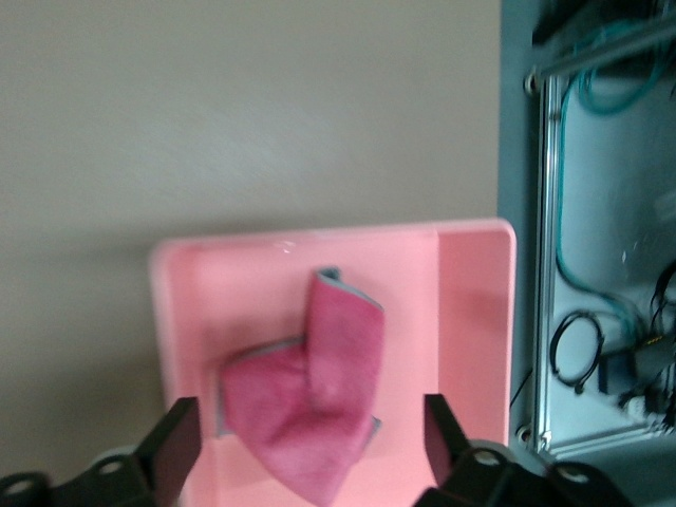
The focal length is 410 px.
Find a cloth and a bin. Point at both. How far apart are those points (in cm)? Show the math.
Cloth: pixel (340, 354), depth ≈ 35.5 cm
Bin: pixel (475, 318), depth ≈ 35.0 cm
Offset in the image plane ≈ 12.0 cm
Depth offset = 35.5 - 35.0 = 0.5 cm
Straight-line distance = √(offset in the image plane² + depth offset²) = √(12.0² + 0.5²) = 12.0 cm
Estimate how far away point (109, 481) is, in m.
0.100
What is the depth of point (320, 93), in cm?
34.8
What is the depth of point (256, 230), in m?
0.352
